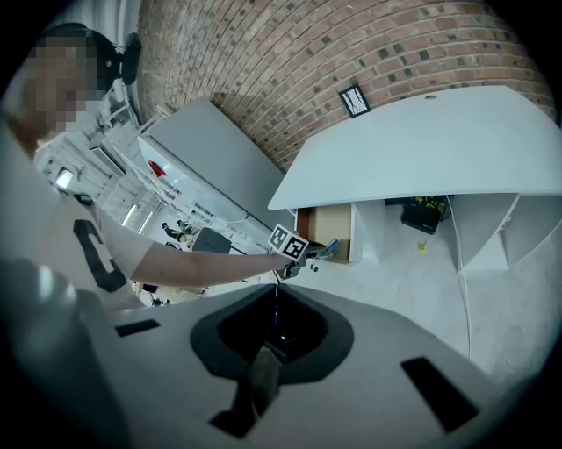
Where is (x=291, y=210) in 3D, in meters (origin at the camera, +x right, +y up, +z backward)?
(0.059, 0.053, -0.669)

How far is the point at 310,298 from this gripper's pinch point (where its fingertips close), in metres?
0.04

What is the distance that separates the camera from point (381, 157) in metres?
0.32

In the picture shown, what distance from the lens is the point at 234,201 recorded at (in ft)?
2.86

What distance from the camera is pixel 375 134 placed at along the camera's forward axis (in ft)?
1.25

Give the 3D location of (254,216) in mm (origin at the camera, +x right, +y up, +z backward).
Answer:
(-193, 39, -969)

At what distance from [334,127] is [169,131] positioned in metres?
0.99

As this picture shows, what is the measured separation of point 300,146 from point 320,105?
33.5 cm

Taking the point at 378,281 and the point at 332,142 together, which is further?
the point at 378,281

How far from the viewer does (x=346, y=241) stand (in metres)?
0.55

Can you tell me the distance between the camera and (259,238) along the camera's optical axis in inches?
48.85

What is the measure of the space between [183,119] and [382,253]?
1.62 metres

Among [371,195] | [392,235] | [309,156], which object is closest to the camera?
[371,195]

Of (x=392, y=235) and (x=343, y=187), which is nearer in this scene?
(x=343, y=187)

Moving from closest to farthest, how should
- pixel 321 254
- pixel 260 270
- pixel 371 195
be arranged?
pixel 371 195, pixel 260 270, pixel 321 254

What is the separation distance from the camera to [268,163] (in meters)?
1.07

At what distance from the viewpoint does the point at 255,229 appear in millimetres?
1038

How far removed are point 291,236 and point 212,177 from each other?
70.7cm

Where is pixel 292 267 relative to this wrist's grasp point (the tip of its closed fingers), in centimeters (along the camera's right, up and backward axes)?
(4.4, -8.4, -27.7)

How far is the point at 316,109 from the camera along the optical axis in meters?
0.63

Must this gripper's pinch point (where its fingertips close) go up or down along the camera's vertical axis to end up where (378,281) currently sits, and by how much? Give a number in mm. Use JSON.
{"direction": "down", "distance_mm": 342}

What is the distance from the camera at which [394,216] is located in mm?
834

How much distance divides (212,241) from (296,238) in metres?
1.23

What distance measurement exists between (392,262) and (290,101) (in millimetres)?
1218

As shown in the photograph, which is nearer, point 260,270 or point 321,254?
point 260,270

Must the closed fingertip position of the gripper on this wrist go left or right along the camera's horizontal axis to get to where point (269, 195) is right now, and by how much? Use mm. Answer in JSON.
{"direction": "left", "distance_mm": 84}

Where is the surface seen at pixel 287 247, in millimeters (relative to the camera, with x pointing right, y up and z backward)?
(19, -70, -346)
